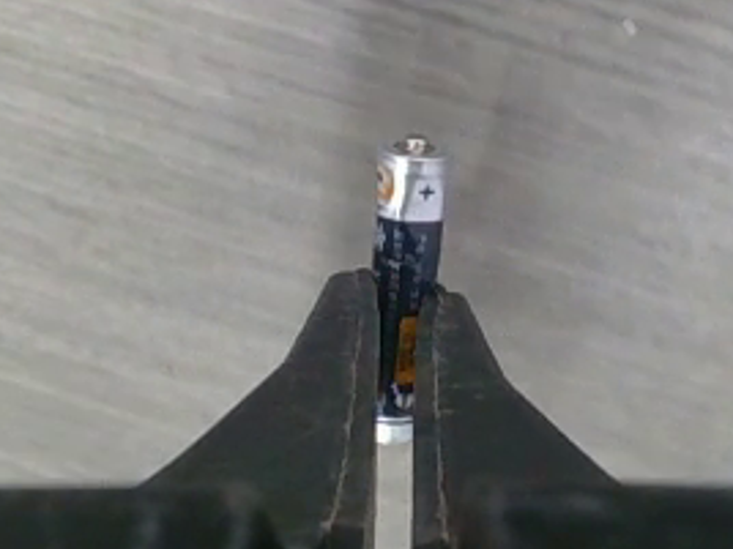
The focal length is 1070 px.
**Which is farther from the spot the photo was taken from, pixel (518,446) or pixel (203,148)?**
pixel (203,148)

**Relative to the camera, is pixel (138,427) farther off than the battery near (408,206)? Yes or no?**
yes

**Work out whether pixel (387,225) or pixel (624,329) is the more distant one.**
pixel (624,329)

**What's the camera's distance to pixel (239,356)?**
18.4 cm

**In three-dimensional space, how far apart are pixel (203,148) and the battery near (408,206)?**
4.8 cm

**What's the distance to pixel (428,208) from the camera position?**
14.0 cm

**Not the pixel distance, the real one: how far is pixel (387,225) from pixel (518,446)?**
5.6 cm

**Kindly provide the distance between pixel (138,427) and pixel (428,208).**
7.9 cm

